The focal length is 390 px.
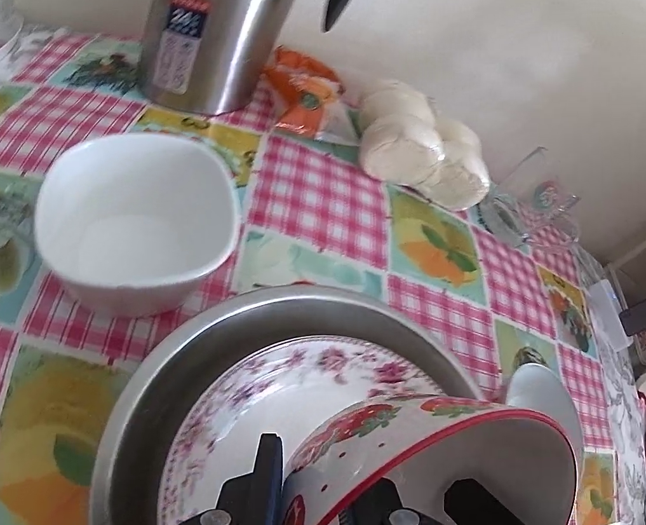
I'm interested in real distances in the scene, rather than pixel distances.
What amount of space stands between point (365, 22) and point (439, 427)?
47.9cm

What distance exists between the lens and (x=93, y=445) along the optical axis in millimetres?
162

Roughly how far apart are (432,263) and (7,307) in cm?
34.2

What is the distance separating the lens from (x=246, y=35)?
0.298m

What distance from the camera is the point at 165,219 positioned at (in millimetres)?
254

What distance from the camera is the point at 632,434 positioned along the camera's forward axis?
40.5 centimetres

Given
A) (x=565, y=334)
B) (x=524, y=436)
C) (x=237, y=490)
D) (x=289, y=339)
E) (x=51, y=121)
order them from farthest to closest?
1. (x=565, y=334)
2. (x=51, y=121)
3. (x=289, y=339)
4. (x=524, y=436)
5. (x=237, y=490)

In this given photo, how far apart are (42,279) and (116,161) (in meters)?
0.087

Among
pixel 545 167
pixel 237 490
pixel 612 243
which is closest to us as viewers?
pixel 237 490

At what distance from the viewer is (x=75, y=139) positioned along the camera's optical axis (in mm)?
267

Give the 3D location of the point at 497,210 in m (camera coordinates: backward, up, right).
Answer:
(-0.453, 0.074, 0.216)

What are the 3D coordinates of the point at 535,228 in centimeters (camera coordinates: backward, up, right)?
(-43.2, 5.4, 26.1)

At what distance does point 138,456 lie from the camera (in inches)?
4.86

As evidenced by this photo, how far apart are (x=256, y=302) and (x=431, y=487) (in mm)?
119

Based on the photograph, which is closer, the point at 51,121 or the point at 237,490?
the point at 237,490

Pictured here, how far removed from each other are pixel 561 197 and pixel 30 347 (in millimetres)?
506

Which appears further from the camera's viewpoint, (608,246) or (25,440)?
(608,246)

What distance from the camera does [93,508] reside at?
0.101m

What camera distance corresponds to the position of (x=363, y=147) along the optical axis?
0.369 metres

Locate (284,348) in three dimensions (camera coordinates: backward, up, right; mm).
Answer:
(-181, -41, -18)

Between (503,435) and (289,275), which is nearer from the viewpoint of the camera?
(503,435)

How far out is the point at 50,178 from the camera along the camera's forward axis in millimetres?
171

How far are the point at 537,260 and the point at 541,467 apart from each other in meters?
0.426
